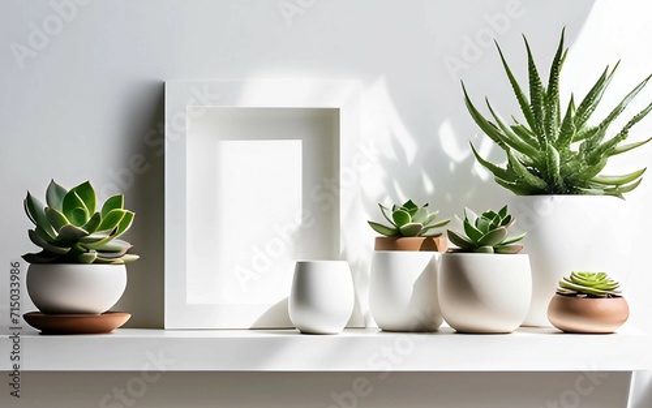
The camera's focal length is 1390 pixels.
Question: Check whether the width of the white pot with succulent at <77, 257> is under 0.2 meters. Write 1 for yes and 0 for no.
Answer: 1

Question: teleop here, will the empty white frame at <252, 193> fit between the pads at 0.1 meters open? Write 1 for yes and 0 for no.
Answer: 0

Question: Is the white ceramic pot at <569, 240> small enough across to fit a 0.2 meters opening? Write 1 for yes and 0 for no.
Answer: 1

Question: What's the span of the terracotta pot at <587, 313> along its longest direction (metres)?
Answer: 0.09

Question: Would a 0.2 meters slot accommodate the small white cup widthwise? Write 1 for yes and 0 for no.
Answer: 1

Question: Give me the range from the camera to the white pot with succulent at <77, 257>. In metres, please.
Answer: 1.54

Question: Measure the straight-line distance from the white pot with succulent at <77, 257> to the terracotta pot at <587, 313>. In metres, please.
Answer: 0.57

